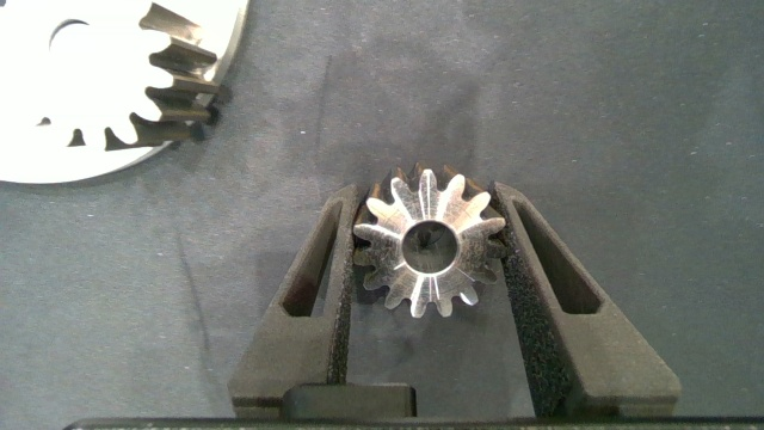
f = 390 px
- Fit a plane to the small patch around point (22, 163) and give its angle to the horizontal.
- 4°
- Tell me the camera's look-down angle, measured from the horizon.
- 76°
